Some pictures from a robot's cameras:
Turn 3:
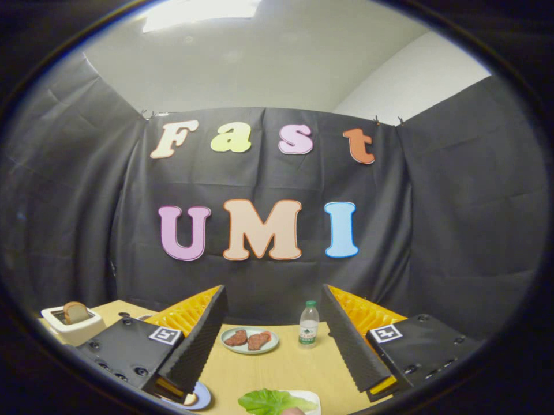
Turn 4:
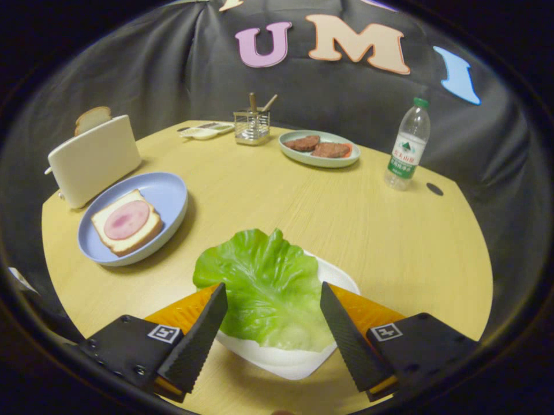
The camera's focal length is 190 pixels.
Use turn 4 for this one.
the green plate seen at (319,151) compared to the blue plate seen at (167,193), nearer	The blue plate.
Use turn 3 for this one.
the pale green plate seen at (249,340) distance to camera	501 mm.
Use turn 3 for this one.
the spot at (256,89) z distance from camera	1713 mm.
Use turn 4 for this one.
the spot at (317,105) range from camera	606 mm.
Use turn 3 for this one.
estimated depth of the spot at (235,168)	953 mm.
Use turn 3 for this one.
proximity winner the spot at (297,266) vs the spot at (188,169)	The spot at (297,266).
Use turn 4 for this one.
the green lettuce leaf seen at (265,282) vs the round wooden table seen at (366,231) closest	The green lettuce leaf.
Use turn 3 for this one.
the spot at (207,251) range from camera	841 mm.
